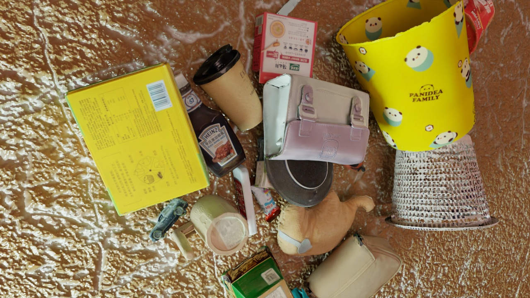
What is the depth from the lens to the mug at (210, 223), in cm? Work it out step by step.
Edge pixels: (172, 232), (249, 232)
Actual size across the line of sight ≈ 13.9 cm
Apparent size = 249 - 172 = 77 px
Focal length ≈ 380 px
Depth = focal length * actual size / apparent size = 380 * 13.9 / 77 = 68.6 cm
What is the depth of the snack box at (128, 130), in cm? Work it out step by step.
Edge pixels: (116, 77), (160, 202)
Actual size across the line of sight ≈ 21.5 cm
Apparent size = sqrt((160 - 116)^2 + (202 - 77)^2) = 133 px
Depth = focal length * actual size / apparent size = 380 * 21.5 / 133 = 61.4 cm
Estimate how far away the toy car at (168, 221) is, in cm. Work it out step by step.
Edge pixels: (184, 200), (150, 239)
Actual size across the line of sight ≈ 9.2 cm
Apparent size = sqrt((184 - 150)^2 + (239 - 200)^2) = 52 px
Depth = focal length * actual size / apparent size = 380 * 9.2 / 52 = 67.2 cm
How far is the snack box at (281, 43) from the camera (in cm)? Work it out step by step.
Edge pixels: (264, 12), (264, 83)
Actual size across the line of sight ≈ 13.6 cm
Apparent size = 83 - 12 = 71 px
Depth = focal length * actual size / apparent size = 380 * 13.6 / 71 = 72.8 cm
